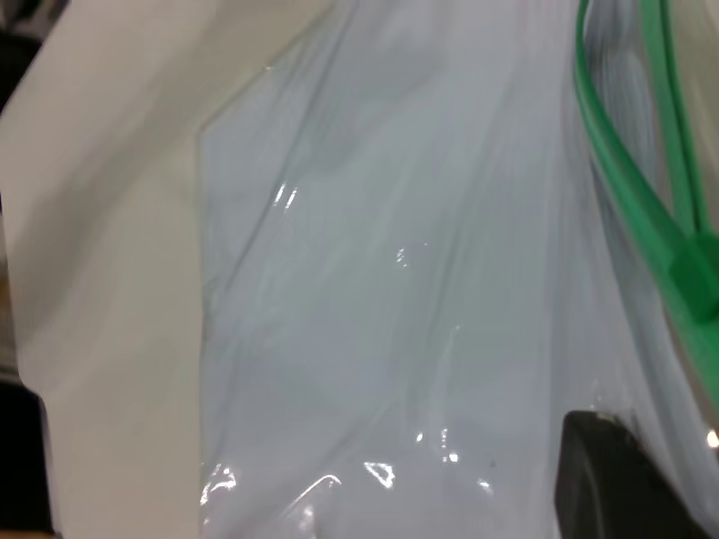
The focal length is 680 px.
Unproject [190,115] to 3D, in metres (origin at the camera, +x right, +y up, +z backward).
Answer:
(-0.093, 0.091, -0.391)

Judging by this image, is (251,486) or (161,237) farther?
(161,237)

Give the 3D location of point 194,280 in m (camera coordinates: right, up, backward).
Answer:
(-0.077, -0.002, -0.332)

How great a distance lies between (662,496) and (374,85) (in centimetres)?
22.5

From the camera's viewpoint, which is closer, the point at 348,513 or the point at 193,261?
the point at 348,513

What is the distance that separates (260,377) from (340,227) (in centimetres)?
6.9

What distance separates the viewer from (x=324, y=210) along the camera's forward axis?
0.282 metres

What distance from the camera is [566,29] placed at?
22.6 centimetres

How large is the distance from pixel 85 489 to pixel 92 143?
0.801 feet

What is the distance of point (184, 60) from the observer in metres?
0.419

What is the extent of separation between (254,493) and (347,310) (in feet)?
0.250

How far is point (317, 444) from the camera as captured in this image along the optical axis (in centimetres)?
24.4

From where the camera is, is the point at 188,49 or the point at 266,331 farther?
the point at 188,49

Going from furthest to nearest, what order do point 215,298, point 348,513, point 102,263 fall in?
point 102,263 > point 215,298 > point 348,513

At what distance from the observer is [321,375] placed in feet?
0.836

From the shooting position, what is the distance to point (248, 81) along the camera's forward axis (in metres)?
0.356

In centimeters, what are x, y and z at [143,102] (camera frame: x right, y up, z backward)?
(-13.4, 11.1, -44.1)

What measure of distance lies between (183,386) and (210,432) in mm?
34

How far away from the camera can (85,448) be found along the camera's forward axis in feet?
1.149

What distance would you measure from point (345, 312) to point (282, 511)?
0.074 metres

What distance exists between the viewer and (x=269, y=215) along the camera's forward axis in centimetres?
30.6

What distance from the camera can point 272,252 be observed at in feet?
0.970

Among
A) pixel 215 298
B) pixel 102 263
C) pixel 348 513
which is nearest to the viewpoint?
pixel 348 513
